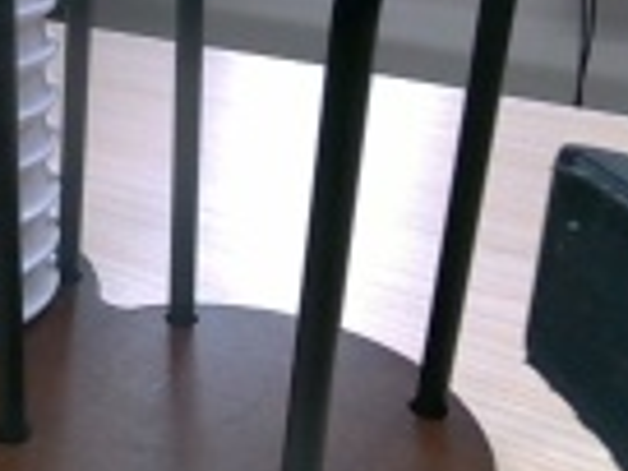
the spot at pixel (454,431) vs the spot at pixel (311,390) depth delta - 6 centimeters.
the spot at pixel (228,454)/the spot at pixel (514,219) farther from lens - The spot at pixel (514,219).
the spot at pixel (514,219) / the spot at pixel (440,270) distance - 17 centimeters.
the spot at pixel (380,445) distance from lens - 22 centimeters.
depth of the spot at pixel (103,394) - 22 centimeters.
